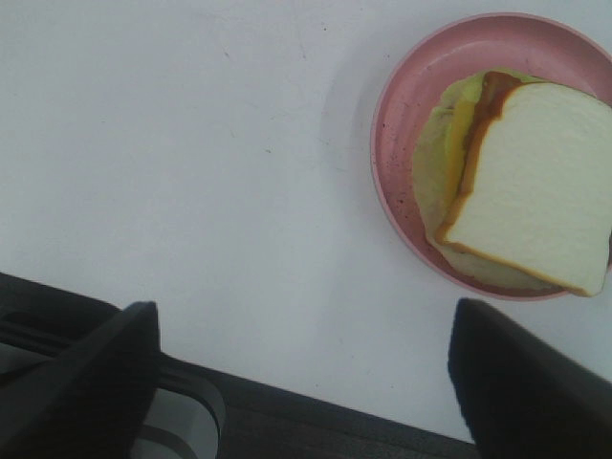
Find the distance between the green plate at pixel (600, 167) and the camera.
not found
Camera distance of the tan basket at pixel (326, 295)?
can't see any tan basket
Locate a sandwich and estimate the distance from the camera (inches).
(521, 191), 12.6 inches
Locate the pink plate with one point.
(402, 106)
